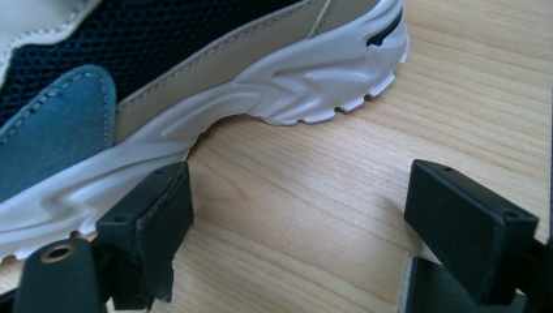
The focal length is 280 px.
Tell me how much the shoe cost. Can't tell from the photo.
Is pixel <359, 206> nearer the camera than pixel <146, 17> is? No
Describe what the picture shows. A sneaker with a chunky white sole, dark mesh, and blue and beige panels rests on a light wood-grain surface, with black gripper fingers at the lower edges.
Find which of pixel <523, 94> and the white sole seen at <196, 131> lies farther from the camera. Pixel <523, 94>
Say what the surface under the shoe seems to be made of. It seems to be made of wood or a wood-look laminate.
Determine the distance from the white sole seen at <196, 131> to pixel <359, 206>. Give it in inches. 2.7 in
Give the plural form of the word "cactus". The plural of "cactus" is "cacti" or "cactuses".
